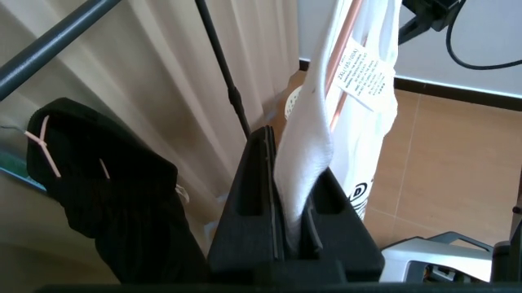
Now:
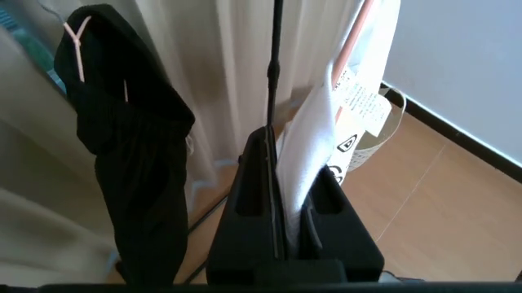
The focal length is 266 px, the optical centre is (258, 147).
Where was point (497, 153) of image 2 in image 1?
[466, 89]
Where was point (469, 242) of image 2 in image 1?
[478, 178]
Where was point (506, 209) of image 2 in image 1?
[497, 135]
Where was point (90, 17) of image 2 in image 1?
[48, 116]
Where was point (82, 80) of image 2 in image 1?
[59, 176]
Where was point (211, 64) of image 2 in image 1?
[177, 111]
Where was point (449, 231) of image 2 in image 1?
[456, 176]
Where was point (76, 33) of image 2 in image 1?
[39, 136]
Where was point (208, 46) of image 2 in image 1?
[168, 97]
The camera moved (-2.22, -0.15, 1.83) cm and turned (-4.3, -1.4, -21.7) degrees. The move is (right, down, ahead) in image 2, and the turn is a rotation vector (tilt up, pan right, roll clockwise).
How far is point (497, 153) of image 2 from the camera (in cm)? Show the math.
In image 1: (466, 89)
Lens distortion: small
With the camera's turn undone = (466, 89) rotated by (4.3, 1.4, 21.7) degrees = (489, 152)
Shift in x = 489 - 497 = -8 px, too small to triangulate
Depth ≈ 129.8 cm
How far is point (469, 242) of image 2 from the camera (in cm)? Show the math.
In image 1: (478, 178)
Lens distortion: small
With the camera's turn undone = (478, 178) rotated by (4.3, 1.4, 21.7) degrees = (461, 239)
Shift in x = 461 - 469 = -8 px, too small to triangulate
Depth ≈ 121.1 cm
